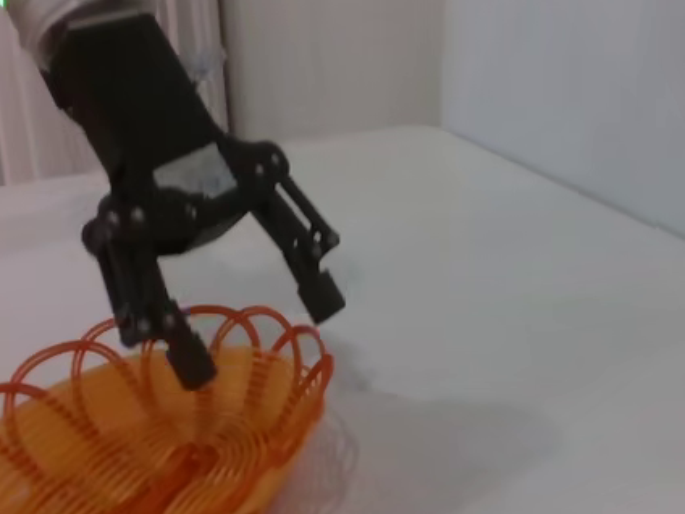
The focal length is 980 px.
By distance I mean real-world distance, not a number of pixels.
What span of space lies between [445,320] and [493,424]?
3.99 inches

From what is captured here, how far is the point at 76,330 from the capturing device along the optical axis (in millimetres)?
519

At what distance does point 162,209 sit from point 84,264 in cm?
28.6

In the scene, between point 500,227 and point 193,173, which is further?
point 500,227

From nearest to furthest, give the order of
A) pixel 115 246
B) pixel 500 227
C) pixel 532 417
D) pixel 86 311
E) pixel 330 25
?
pixel 115 246 < pixel 532 417 < pixel 86 311 < pixel 500 227 < pixel 330 25

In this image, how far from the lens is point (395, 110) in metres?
1.275

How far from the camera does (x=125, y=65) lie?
342 mm

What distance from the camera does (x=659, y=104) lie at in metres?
0.611

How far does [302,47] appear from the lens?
5.104ft

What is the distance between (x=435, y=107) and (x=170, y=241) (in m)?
0.609

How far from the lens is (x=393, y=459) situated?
1.320 feet

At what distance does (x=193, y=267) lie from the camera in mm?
595

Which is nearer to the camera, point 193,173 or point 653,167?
point 193,173

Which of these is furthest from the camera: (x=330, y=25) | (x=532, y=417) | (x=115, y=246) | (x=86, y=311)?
(x=330, y=25)

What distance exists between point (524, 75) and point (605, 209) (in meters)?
0.136

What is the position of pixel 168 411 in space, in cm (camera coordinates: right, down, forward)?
(-7.2, 6.4, 40.7)

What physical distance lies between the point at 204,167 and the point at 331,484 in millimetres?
136

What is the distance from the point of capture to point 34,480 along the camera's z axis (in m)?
0.371

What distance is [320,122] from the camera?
5.083 feet

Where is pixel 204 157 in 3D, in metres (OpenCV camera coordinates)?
(-0.049, -0.035, 0.347)

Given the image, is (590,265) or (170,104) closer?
(170,104)

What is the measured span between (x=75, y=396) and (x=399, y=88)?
0.912 m

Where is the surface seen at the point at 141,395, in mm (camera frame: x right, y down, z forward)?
(-83, 57, 408)
